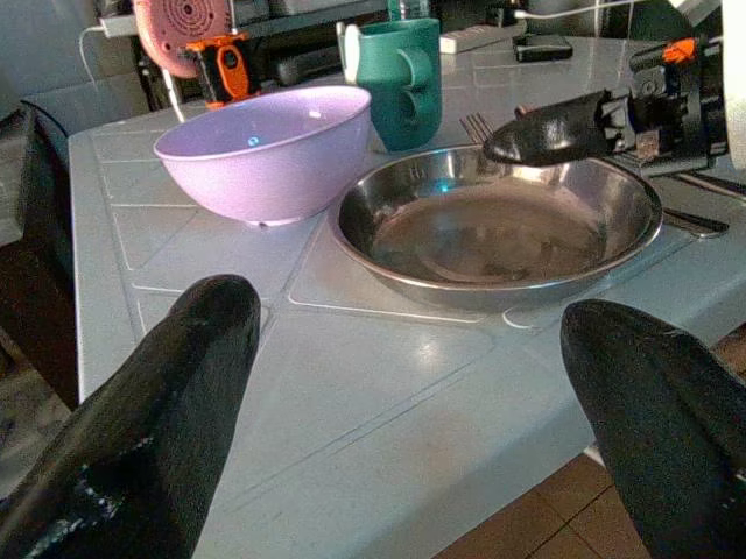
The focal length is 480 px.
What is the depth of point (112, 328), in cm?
24.1
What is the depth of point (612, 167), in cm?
25.0
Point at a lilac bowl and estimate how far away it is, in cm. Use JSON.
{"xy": [265, 160], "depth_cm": 25.7}
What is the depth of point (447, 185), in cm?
30.0
